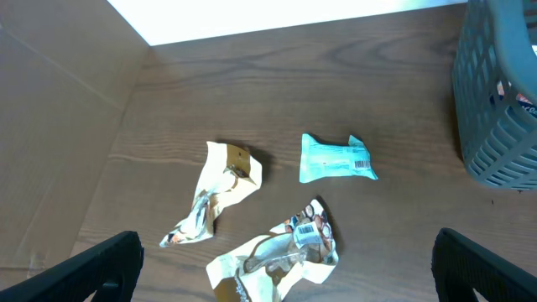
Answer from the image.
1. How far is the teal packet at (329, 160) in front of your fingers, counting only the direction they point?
0.320 meters
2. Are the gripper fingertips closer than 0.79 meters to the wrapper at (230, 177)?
Yes
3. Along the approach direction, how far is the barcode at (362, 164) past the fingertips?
0.305 meters
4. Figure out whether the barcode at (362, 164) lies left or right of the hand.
Right
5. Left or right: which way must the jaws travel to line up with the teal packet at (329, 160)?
Right
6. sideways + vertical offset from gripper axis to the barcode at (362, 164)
Right 0.145 meters / down 0.134 meters
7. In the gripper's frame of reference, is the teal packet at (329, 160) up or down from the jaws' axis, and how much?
Down 0.136 meters
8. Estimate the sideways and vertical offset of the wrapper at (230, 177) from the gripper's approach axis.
Left 0.070 meters / down 0.178 meters
